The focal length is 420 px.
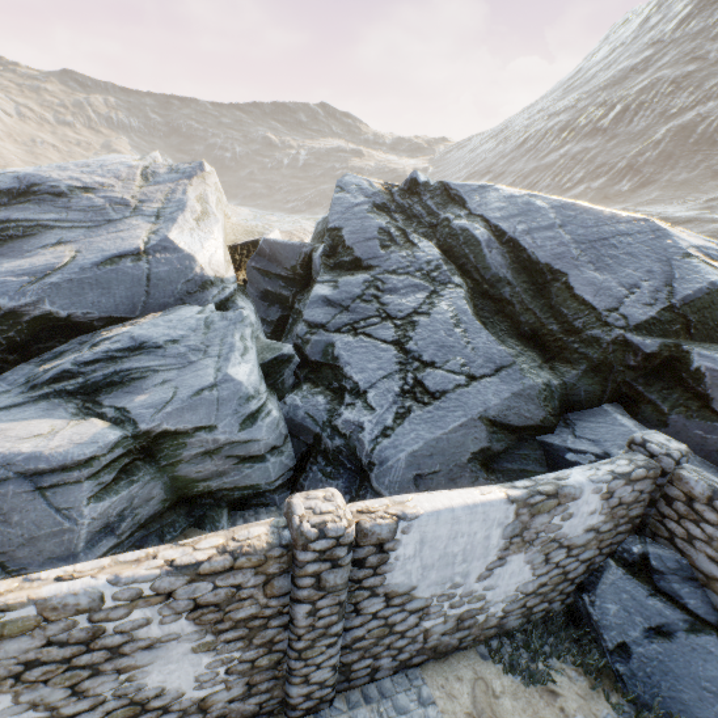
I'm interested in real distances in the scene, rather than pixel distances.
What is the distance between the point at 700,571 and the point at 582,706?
2.73 meters

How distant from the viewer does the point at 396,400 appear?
8.83m

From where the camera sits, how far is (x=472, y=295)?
11.2 meters

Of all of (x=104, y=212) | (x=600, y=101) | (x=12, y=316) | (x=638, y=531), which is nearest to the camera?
(x=638, y=531)

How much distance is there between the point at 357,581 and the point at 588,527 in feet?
13.2

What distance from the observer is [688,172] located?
57580 millimetres

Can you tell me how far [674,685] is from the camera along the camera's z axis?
21.3 feet

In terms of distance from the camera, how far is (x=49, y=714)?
4.42 m

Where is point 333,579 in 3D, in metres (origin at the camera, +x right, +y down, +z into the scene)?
(-0.31, 2.58, 5.01)

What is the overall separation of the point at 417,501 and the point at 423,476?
2681 millimetres

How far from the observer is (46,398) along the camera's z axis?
343 inches

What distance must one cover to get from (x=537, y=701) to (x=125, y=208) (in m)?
16.3

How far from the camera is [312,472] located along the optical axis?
30.8 feet

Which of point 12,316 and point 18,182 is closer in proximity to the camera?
point 12,316

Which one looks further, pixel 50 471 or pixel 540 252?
pixel 540 252

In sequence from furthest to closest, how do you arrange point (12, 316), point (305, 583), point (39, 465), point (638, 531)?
1. point (12, 316)
2. point (638, 531)
3. point (39, 465)
4. point (305, 583)

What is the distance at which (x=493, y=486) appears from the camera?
617cm

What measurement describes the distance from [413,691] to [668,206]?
56.5 meters

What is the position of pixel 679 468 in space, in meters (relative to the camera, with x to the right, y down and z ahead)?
(5.13, 1.74, 6.99)

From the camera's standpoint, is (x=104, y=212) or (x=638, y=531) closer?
(x=638, y=531)

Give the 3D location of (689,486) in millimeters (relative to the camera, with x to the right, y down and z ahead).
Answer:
(5147, 1979, 6808)

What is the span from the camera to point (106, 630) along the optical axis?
429cm

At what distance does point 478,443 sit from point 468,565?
9.09 feet
